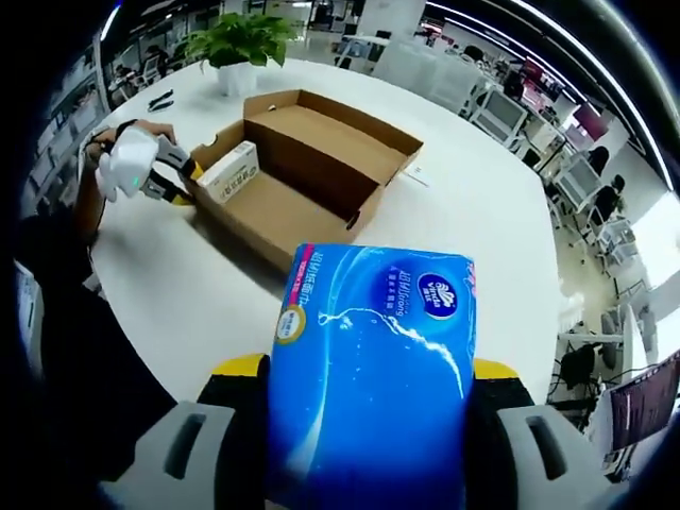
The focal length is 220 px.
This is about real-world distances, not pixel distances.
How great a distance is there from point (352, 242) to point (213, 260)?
216 millimetres

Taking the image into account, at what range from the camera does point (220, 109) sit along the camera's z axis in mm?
467

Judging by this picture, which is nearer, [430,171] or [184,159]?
[184,159]

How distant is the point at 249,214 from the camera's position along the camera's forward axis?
1.071 feet

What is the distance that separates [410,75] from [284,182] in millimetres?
927

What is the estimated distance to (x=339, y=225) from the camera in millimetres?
351

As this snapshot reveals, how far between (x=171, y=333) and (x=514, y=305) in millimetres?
586

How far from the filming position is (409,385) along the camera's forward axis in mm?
68

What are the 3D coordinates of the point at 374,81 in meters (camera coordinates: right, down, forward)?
(0.083, -0.782, 0.748)

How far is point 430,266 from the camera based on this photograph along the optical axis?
8.8 cm

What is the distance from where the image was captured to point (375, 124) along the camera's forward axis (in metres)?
0.374

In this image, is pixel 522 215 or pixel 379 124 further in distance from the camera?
pixel 522 215

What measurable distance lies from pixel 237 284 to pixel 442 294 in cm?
27.8

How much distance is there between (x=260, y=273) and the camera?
11.45 inches

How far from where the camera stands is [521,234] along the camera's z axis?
45.8cm

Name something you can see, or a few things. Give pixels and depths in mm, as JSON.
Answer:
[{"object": "blue pack", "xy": [372, 372], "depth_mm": 70}]

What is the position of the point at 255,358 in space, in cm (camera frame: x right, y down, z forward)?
(-4.7, 4.7, 9.1)

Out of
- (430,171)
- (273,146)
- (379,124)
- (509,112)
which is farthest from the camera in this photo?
(509,112)
